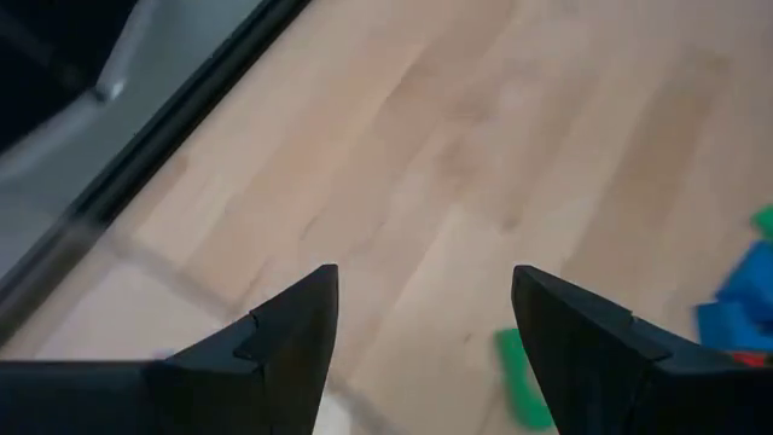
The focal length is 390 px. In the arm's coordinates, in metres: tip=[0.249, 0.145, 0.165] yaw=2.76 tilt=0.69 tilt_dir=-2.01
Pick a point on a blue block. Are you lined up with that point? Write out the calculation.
Blue block: at (728, 330)
Spot straight below the gripper: (394, 332)
Gap right in the image ≈ 0.217 m
Gap up in the image ≈ -0.001 m
Image right, in the arm's axes = (cos(yaw), sin(yaw)) = (cos(2.76), sin(2.76)) = (-0.928, 0.372)
Image up, in the arm's axes = (-sin(yaw), cos(yaw)) = (-0.372, -0.928)
Move = gap right × image right + gap up × image up = 0.217 × (-0.928, 0.372) + (-0.001) × (-0.372, -0.928) = (-0.201, 0.082) m
New position = tip + move = (0.249, 0.145) + (-0.201, 0.082) = (0.048, 0.227) m
Distance to move = √((-0.201)² + 0.082²) = 0.217 m
Lined up (within 0.02 m)? 0.217 ≥ 0.02, so no
